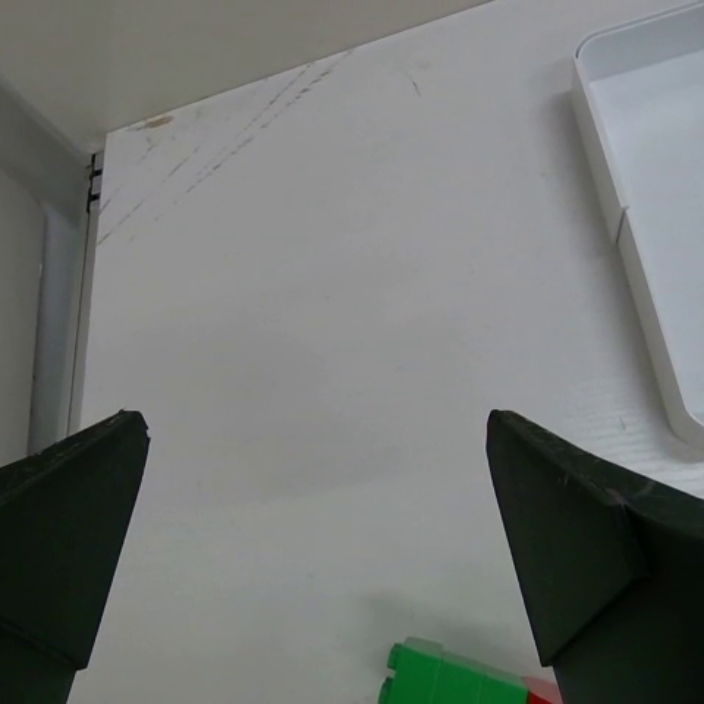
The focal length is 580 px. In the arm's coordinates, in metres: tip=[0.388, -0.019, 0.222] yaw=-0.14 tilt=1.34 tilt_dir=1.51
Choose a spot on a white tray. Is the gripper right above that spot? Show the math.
White tray: at (687, 96)
Spot straight below the gripper: (434, 533)
Gap right in the picture ~ 0.187 m
Gap up in the picture ~ 0.262 m
Picture right, in the arm's axes = (cos(yaw), sin(yaw)) = (cos(-0.14), sin(-0.14)) = (0.990, -0.140)
Picture up, in the arm's axes = (-sin(yaw), cos(yaw)) = (0.140, 0.990)
Move = gap right * picture right + gap up * picture up = 0.187 * (0.990, -0.140) + 0.262 * (0.140, 0.990) = (0.222, 0.233) m
New position = tip + move = (0.388, -0.019) + (0.222, 0.233) = (0.610, 0.214) m
Distance to move = sqrt(0.222**2 + 0.233**2) = 0.322 m
Lined up (within 0.02 m)? 0.322 >= 0.02, so no
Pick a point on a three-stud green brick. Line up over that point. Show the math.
Three-stud green brick: at (433, 675)
Spot straight below the gripper: (434, 533)
Gap right in the picture ~ 0.003 m
Gap up in the picture ~ -0.069 m
Picture right, in the arm's axes = (cos(yaw), sin(yaw)) = (cos(-0.14), sin(-0.14)) = (0.990, -0.140)
Picture up, in the arm's axes = (-sin(yaw), cos(yaw)) = (0.140, 0.990)
Move = gap right * picture right + gap up * picture up = 0.003 * (0.990, -0.140) + (-0.069) * (0.140, 0.990) = (-0.007, -0.069) m
New position = tip + move = (0.388, -0.019) + (-0.007, -0.069) = (0.381, -0.088) m
Distance to move = sqrt((-0.007)**2 + (-0.069)**2) = 0.069 m
Lined up already (within 0.02 m)? 0.069 >= 0.02, so no
